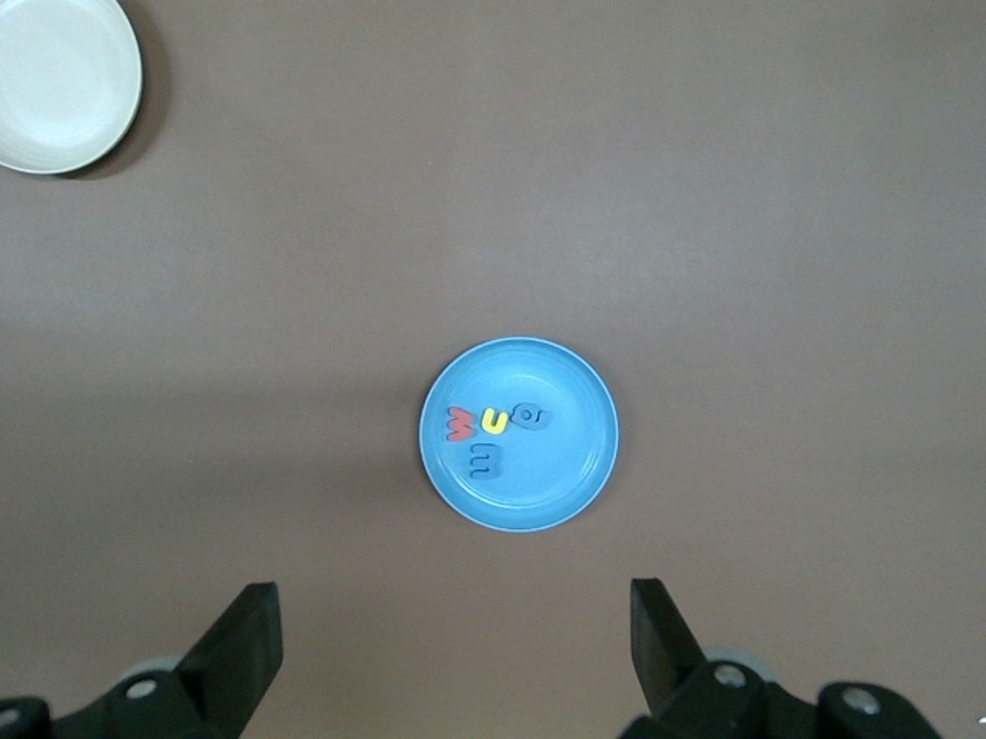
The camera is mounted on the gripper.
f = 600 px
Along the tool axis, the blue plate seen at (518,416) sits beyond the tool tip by 17.4 in.
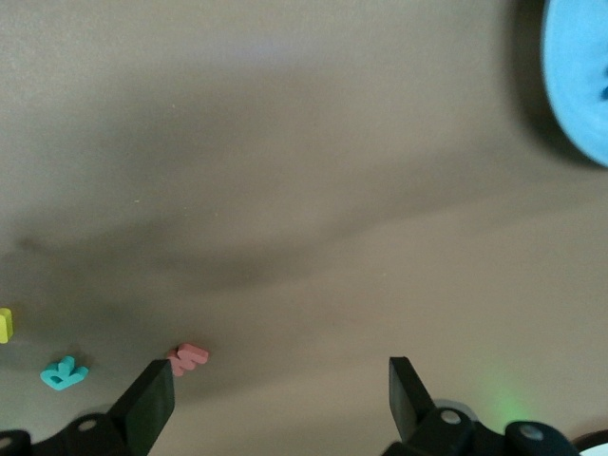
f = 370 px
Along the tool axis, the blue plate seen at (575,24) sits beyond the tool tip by 1.8 in.
